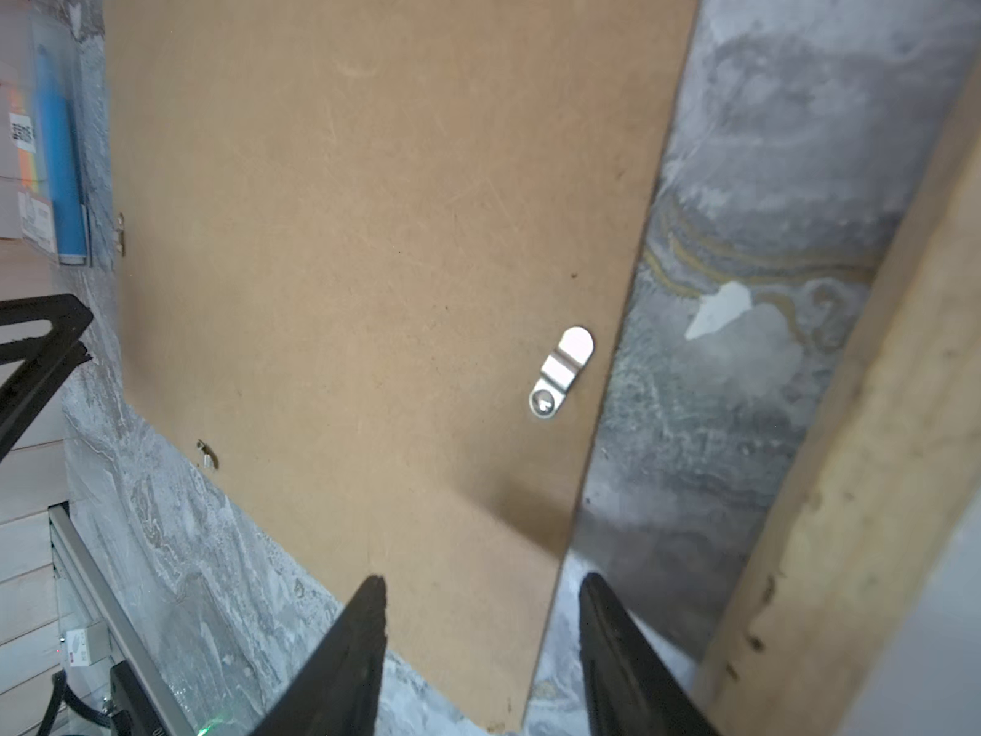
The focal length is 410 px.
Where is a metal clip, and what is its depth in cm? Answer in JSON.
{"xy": [568, 358], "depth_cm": 9.7}
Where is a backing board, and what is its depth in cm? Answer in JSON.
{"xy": [384, 170], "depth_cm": 12.0}
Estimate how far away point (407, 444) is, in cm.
13.0
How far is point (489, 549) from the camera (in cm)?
11.8
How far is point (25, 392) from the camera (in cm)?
17.5
